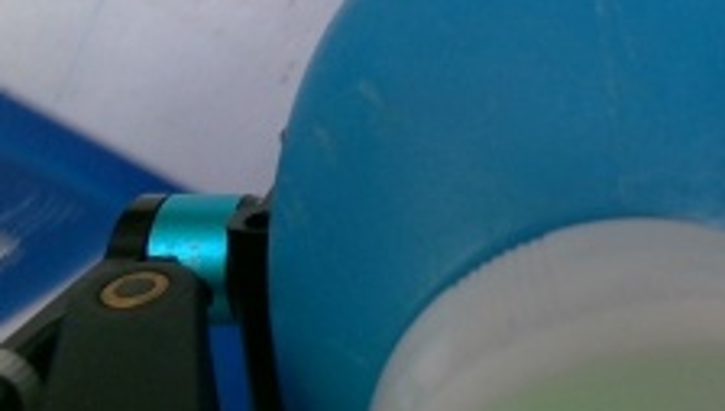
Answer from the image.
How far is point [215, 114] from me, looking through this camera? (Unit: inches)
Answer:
Approximately 12.0 inches.
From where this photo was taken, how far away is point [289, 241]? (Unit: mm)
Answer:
Estimated at 93 millimeters.
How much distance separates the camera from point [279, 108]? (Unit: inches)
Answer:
11.8 inches, roughly.
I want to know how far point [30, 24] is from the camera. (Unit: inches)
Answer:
Somewhere near 11.7 inches.
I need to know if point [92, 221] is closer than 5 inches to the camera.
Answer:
no
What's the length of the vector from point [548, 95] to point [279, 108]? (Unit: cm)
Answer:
About 22.8 centimeters, straight-line.
